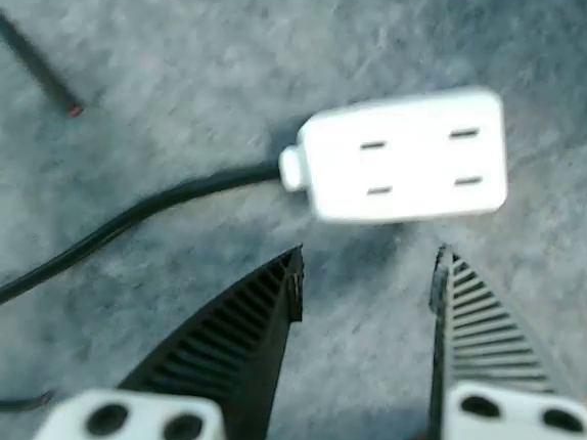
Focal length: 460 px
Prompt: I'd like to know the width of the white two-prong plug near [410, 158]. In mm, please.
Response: Somewhere near 38 millimetres.

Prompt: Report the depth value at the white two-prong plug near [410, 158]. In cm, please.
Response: 14.1 centimetres.

